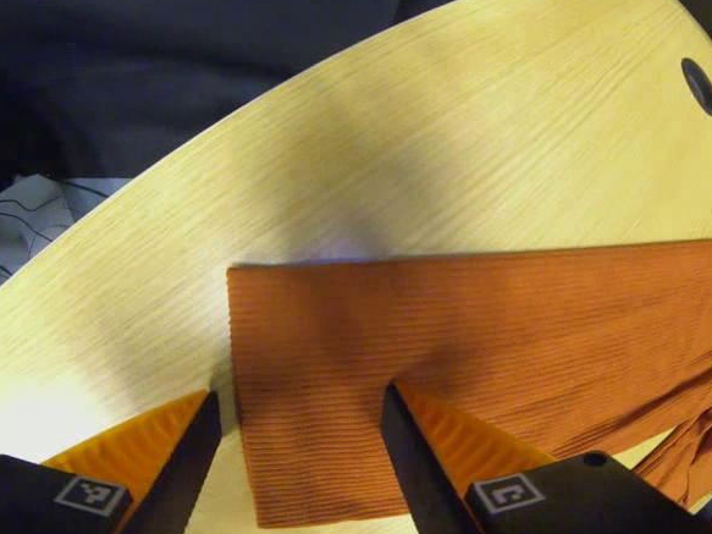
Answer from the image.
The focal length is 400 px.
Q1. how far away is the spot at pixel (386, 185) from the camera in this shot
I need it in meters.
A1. 0.138 meters

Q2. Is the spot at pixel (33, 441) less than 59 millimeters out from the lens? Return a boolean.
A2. False

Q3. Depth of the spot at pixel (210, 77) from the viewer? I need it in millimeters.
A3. 579 millimeters

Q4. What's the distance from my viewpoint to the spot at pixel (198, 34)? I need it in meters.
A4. 0.452 meters

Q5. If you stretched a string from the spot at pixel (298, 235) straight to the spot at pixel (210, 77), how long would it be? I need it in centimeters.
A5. 62.1 centimeters

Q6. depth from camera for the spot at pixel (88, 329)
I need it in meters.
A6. 0.121 meters

